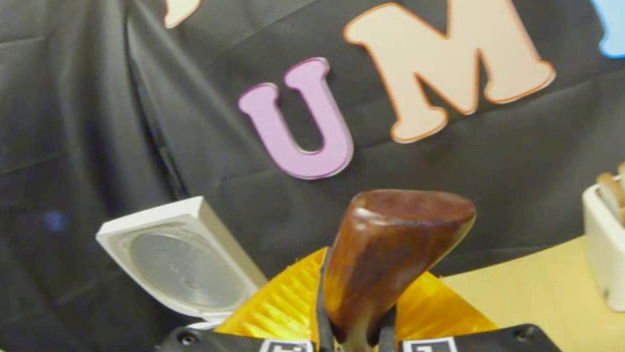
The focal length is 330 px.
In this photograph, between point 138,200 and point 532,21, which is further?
point 138,200

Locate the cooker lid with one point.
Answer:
(180, 259)

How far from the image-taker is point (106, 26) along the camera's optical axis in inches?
32.44

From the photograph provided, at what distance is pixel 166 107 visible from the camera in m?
0.863

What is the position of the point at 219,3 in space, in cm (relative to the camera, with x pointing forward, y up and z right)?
(67.7, 47.3, -25.2)

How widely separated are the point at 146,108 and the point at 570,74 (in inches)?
43.21

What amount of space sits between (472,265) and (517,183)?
0.799 ft

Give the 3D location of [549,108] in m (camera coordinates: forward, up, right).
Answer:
(0.484, 0.128, 0.453)

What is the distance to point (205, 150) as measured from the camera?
0.845m

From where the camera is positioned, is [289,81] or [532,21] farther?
[289,81]

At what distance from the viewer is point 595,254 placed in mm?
396

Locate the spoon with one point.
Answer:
[385,253]

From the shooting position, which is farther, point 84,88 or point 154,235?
point 84,88

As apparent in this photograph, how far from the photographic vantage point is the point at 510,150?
0.547 metres

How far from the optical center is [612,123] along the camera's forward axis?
1.381 ft

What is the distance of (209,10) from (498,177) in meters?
0.817

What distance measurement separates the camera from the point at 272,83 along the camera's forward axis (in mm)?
685

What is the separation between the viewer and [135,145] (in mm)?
865

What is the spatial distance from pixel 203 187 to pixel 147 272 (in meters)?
0.415
